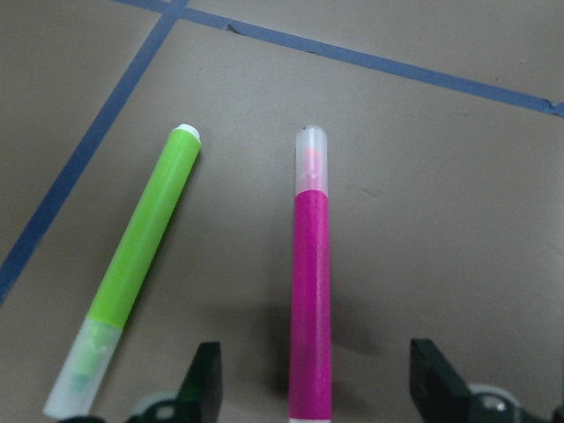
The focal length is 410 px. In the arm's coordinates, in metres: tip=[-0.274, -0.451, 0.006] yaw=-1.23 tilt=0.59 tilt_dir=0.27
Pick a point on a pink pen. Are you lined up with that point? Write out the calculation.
Pink pen: at (310, 332)
Going straight down, the gripper lands at: (313, 359)
Gap right in the picture ~ -0.001 m
Gap up in the picture ~ 0.009 m
Picture right, in the arm's axes = (cos(yaw), sin(yaw)) = (cos(-1.23), sin(-1.23)) = (0.334, -0.942)
Picture up, in the arm's axes = (-sin(yaw), cos(yaw)) = (0.942, 0.334)
Move = gap right * picture right + gap up * picture up = -0.001 * (0.334, -0.942) + 0.009 * (0.942, 0.334) = (0.008, 0.004) m
Goal = tip + move = (-0.274, -0.451) + (0.008, 0.004) = (-0.266, -0.447) m
Distance to move = sqrt(0.008**2 + 0.004**2) = 0.009 m
Lined up (within 0.02 m)? 0.009 < 0.02, so yes
